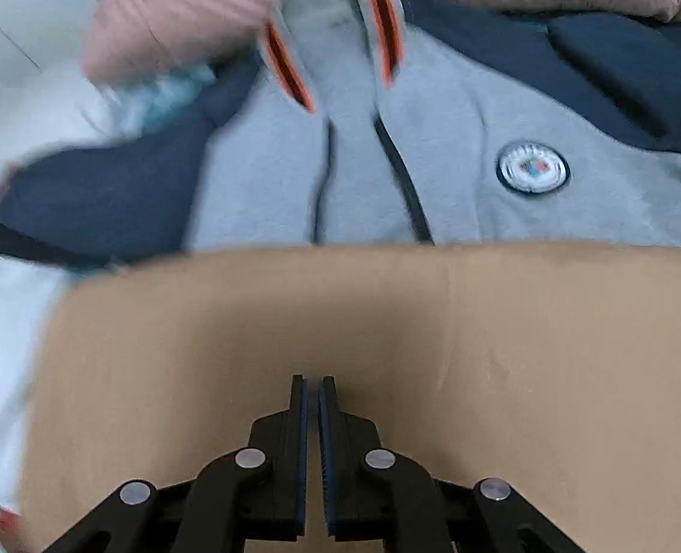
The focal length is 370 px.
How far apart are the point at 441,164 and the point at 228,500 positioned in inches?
8.55

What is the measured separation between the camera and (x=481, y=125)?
9.05 inches

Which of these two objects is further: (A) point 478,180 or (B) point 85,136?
(B) point 85,136

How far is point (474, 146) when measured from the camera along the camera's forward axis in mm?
223

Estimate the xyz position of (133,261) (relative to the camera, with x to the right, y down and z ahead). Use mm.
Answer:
(-168, -14, 266)

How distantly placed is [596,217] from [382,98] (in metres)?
0.18

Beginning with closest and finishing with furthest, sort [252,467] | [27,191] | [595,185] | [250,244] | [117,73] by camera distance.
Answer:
1. [252,467]
2. [595,185]
3. [250,244]
4. [27,191]
5. [117,73]

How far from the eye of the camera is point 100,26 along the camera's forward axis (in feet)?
0.99

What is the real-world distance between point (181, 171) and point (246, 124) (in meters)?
0.07

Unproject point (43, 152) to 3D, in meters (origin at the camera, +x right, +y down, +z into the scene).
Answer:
(-0.362, -0.162, 0.327)

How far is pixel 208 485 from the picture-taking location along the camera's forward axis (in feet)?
0.21

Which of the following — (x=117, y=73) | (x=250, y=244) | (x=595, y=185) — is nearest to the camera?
(x=595, y=185)

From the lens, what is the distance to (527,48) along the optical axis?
0.25 metres

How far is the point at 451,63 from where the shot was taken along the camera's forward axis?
0.26 metres

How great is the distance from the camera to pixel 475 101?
0.24 meters

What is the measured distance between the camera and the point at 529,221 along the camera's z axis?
192 millimetres

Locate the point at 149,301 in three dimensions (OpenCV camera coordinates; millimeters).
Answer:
(-95, 12, 166)

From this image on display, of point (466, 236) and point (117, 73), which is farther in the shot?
point (117, 73)

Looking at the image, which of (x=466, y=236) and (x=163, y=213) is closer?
(x=466, y=236)

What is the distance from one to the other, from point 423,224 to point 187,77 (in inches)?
14.84

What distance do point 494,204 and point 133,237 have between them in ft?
0.90

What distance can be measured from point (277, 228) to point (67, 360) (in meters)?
0.16

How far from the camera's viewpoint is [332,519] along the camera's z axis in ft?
0.20
